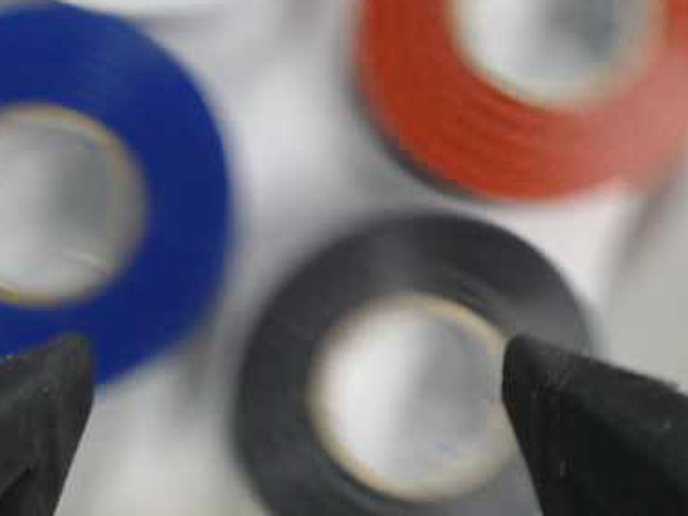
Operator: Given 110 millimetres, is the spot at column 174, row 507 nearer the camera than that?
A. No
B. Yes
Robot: A.
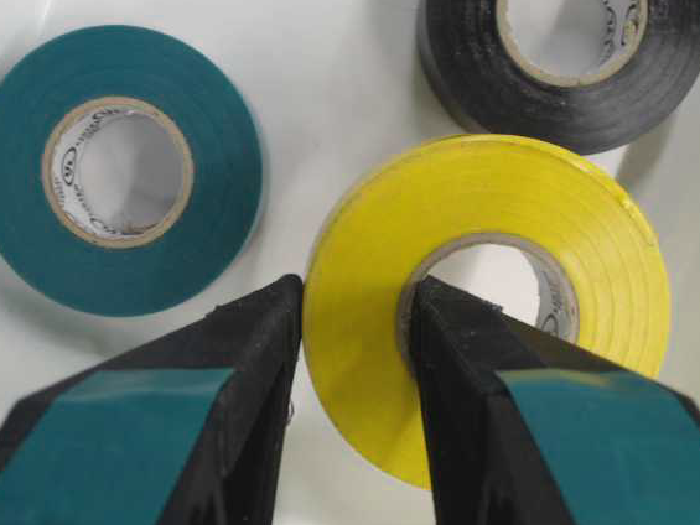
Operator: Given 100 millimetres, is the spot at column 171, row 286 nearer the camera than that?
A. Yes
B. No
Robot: B.
